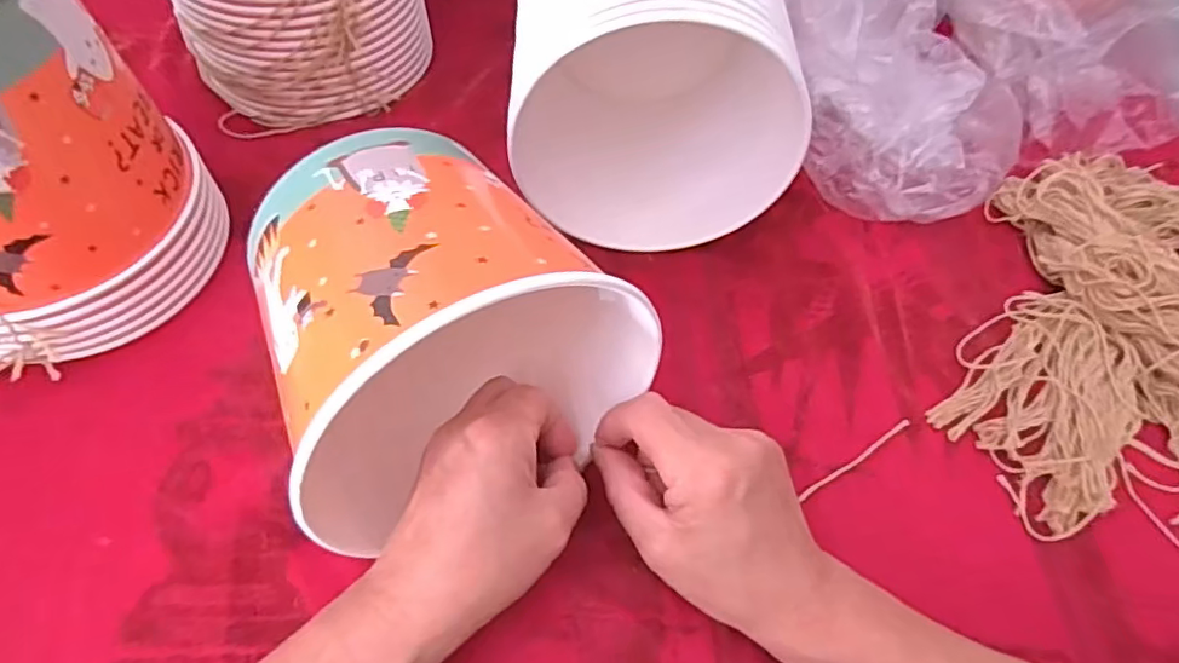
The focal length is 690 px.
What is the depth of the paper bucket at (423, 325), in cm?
31.1
